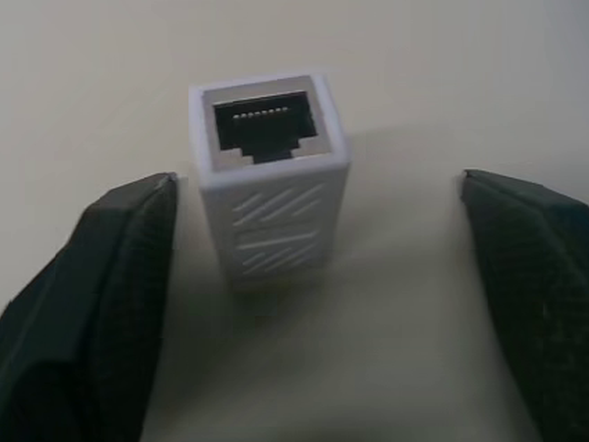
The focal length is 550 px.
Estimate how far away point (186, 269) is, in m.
0.10
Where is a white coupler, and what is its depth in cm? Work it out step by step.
Pixel: (270, 172)
Edge pixels: (200, 191), (348, 169)
Size in pixels = sqrt((348 - 200)^2 + (191 - 169)^2) = 150 px
True size: about 2.1 cm
Depth = focal length * true size / size in pixels = 550 * 2.1 / 150 = 7.7 cm
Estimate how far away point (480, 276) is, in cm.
9.3
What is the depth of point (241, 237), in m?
0.08
